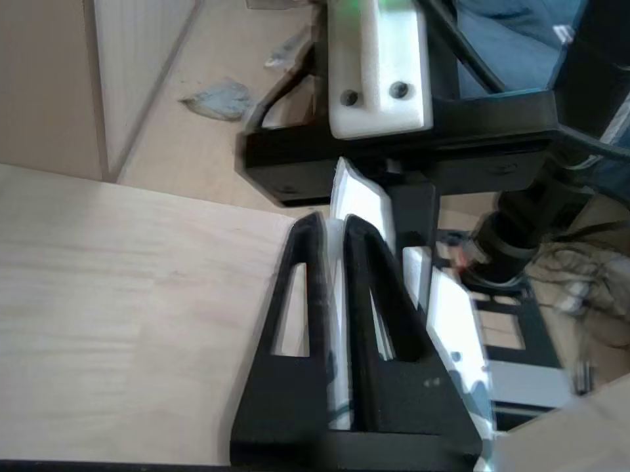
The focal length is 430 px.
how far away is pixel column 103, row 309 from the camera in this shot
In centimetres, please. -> 27.6 cm.
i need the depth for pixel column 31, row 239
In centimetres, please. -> 29.4 cm.
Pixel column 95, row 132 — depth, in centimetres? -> 31.0 cm.
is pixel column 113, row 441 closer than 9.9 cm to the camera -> Nope.
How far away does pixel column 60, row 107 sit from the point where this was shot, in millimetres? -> 293 mm.
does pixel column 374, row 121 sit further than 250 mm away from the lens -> Nope.
